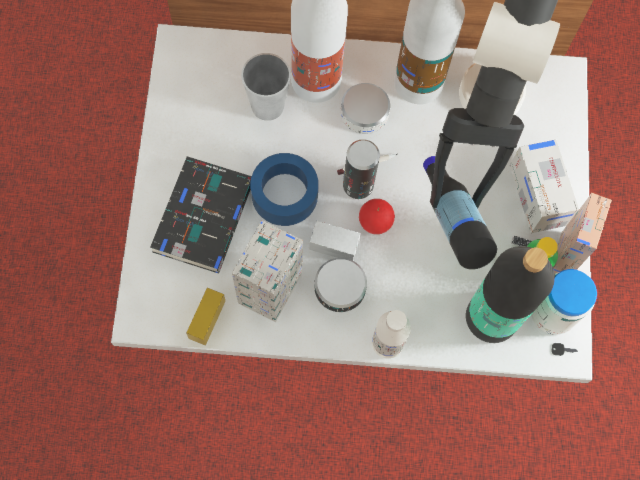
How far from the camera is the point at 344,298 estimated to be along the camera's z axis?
5.168 feet

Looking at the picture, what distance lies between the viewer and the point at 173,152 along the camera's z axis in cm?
168.9

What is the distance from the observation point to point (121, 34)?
8.583 ft

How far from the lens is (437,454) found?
7.465ft

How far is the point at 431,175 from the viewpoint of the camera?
155.7 cm

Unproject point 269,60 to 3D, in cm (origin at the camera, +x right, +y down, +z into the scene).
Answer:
(-8.5, -30.1, 164.3)

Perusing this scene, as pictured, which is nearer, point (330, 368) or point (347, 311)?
point (347, 311)

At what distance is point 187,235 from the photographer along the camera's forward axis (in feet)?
5.293

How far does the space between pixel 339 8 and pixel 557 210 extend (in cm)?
47.6

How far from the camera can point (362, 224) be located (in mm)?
1619

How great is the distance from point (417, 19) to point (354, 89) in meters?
0.224

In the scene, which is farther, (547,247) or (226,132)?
(226,132)

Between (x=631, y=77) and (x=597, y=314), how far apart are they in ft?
2.194

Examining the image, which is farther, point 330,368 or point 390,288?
point 330,368

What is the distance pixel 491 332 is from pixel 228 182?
498mm

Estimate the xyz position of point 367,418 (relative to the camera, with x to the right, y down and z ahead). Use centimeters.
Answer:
(11.1, 41.8, 229.9)

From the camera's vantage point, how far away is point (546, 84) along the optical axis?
175.0 cm
